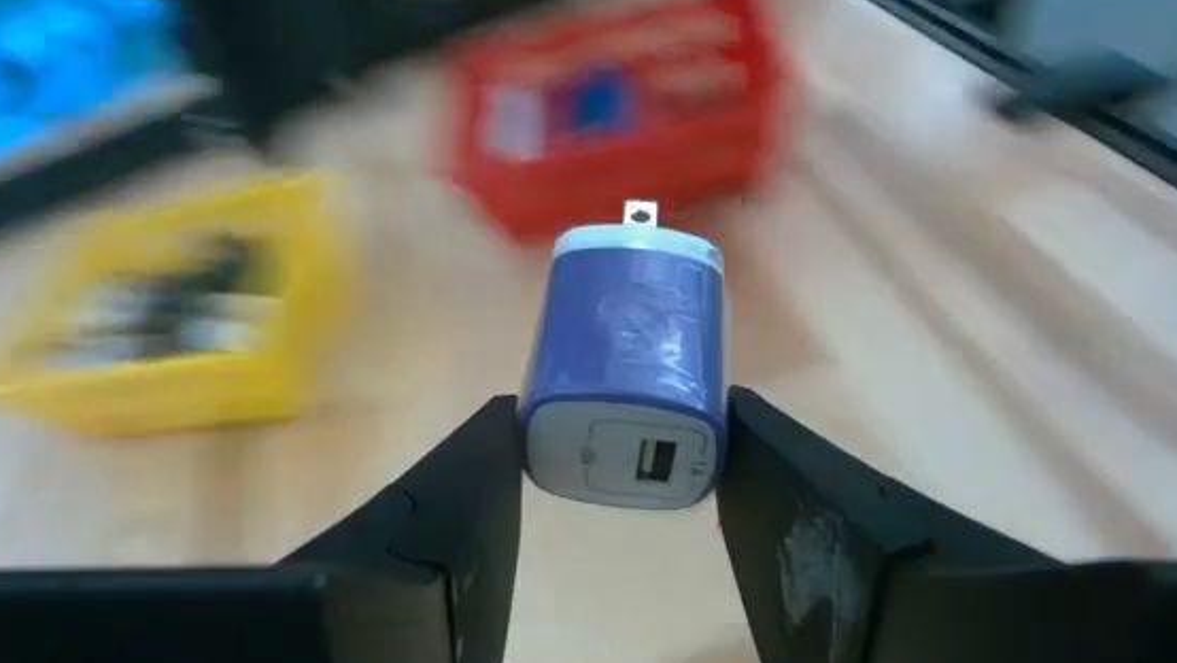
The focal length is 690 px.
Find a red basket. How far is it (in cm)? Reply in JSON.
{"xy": [689, 54], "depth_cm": 35.5}
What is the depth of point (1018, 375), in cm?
21.6
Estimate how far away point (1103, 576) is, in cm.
3.8
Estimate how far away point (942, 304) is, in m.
0.24
